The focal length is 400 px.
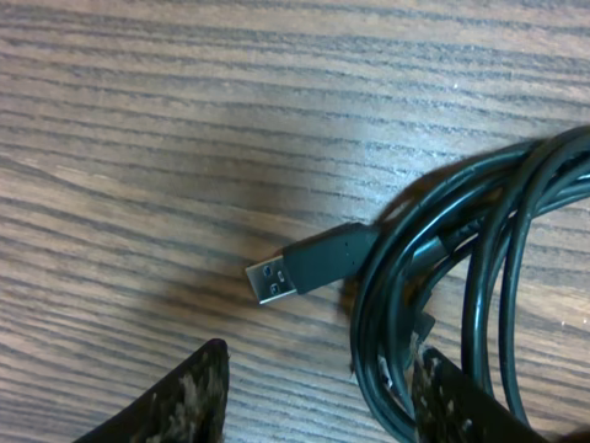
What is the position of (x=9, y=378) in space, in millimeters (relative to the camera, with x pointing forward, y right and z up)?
(130, -88, -49)

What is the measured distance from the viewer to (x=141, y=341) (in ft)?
0.421

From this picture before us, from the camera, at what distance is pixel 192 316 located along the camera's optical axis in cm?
12.8

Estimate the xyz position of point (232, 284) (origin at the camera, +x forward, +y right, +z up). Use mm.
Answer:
(127, -19, -20)

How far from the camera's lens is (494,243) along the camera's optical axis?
0.337ft

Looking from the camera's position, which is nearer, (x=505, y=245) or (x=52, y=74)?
(x=505, y=245)

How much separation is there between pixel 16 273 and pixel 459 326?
14.0 centimetres

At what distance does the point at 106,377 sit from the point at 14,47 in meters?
0.104

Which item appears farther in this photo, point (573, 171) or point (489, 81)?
point (489, 81)

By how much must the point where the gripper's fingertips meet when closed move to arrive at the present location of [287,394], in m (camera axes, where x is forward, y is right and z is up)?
(0.033, -0.009, -0.021)

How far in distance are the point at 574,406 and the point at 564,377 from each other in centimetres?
1.1

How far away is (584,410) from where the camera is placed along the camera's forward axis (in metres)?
0.126

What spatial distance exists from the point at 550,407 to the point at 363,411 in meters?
0.063

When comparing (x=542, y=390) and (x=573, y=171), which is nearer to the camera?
(x=573, y=171)

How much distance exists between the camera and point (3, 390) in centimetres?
13.0

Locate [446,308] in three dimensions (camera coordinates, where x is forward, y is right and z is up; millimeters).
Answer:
(126, 49, -28)

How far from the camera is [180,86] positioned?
126 mm

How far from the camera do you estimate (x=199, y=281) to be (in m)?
0.127

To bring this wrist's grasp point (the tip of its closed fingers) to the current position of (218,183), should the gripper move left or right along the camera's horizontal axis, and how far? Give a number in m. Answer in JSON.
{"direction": "left", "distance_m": 0.030}

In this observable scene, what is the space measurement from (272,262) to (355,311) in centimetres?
2.9

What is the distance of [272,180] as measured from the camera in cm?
12.6

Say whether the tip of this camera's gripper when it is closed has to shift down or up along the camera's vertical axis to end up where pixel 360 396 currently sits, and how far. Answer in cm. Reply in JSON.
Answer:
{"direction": "down", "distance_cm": 2.3}

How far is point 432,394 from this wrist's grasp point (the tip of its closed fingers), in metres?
0.027

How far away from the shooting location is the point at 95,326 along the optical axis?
12.9 cm

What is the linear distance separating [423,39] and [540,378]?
118mm
